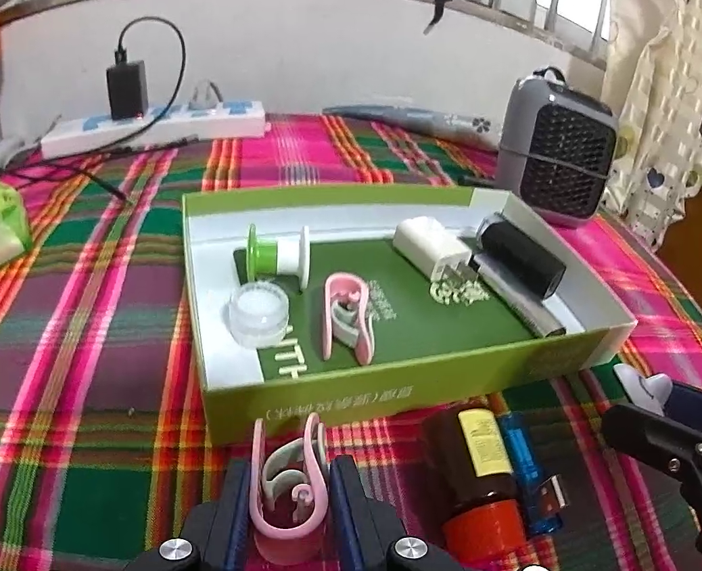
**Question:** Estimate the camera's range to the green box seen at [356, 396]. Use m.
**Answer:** 0.150 m.

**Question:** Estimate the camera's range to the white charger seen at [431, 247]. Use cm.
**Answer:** 24.5 cm.

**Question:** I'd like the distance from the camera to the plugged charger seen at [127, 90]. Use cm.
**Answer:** 37.0 cm.

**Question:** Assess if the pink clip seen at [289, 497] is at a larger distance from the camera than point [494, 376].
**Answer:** No.

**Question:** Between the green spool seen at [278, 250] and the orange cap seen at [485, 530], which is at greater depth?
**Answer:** The green spool.

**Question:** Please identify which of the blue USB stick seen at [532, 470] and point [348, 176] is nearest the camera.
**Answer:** The blue USB stick seen at [532, 470].

